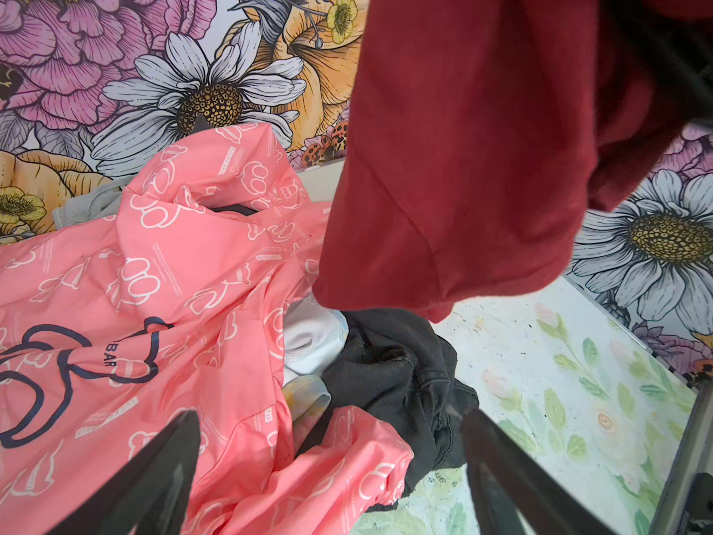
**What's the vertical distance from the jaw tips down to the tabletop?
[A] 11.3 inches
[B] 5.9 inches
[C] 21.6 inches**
A

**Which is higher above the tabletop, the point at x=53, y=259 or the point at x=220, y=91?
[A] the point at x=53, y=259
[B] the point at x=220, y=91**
B

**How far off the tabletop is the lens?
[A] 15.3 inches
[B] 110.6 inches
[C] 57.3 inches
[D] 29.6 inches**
A

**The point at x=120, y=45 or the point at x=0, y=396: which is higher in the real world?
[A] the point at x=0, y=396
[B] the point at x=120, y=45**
B

